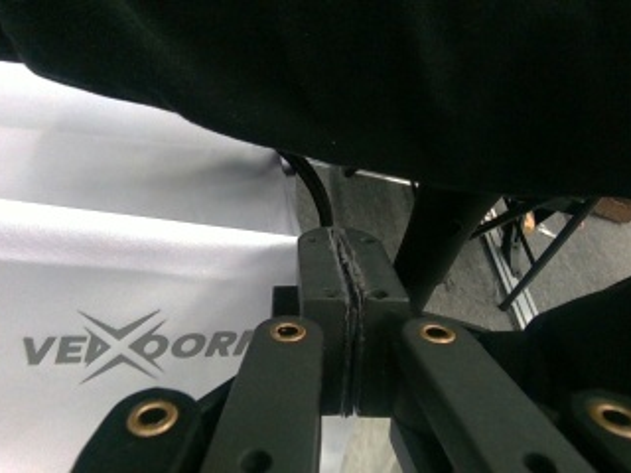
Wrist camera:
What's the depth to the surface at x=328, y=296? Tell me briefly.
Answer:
0.08 m, roughly.
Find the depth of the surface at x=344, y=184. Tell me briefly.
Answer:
Depth: 1.36 m.
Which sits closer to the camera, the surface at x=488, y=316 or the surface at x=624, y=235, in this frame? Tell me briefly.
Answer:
The surface at x=488, y=316 is nearer the lens.
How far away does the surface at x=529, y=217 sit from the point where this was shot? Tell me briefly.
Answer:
That's 1.27 m.
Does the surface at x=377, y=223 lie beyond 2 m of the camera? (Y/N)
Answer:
N
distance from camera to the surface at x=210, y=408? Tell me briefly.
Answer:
Depth: 0.06 m.
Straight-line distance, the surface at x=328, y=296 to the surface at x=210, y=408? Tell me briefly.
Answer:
I get 0.03 m.
